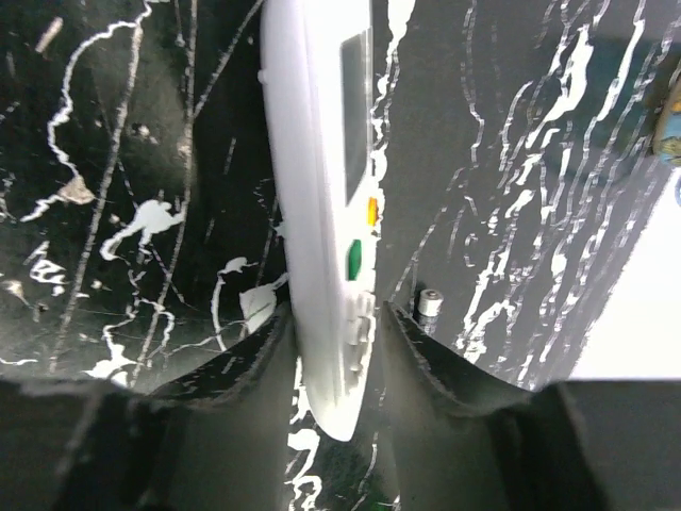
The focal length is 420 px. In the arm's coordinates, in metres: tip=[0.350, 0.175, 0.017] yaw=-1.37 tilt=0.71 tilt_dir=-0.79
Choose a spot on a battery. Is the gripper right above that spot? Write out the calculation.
Battery: at (431, 298)
Where the gripper would land: (339, 314)
Offset right in the image ≈ 0.060 m
Offset up in the image ≈ -0.022 m, ignoring height (the point only appears above the landing spot because of the viewpoint)
Image right, in the arm's axes = (cos(yaw), sin(yaw)) = (cos(-1.37), sin(-1.37)) = (0.199, -0.980)
Image up, in the arm's axes = (-sin(yaw), cos(yaw)) = (0.980, 0.199)
Move = offset right × image right + offset up × image up = 0.060 × (0.199, -0.980) + (-0.022) × (0.980, 0.199) = (-0.010, -0.063) m
Goal = tip + move = (0.350, 0.175) + (-0.010, -0.063) = (0.340, 0.112) m
Distance to move = √((-0.010)² + (-0.063)²) = 0.064 m
Lined up (within 0.02 m)? 0.064 ≥ 0.02, so no
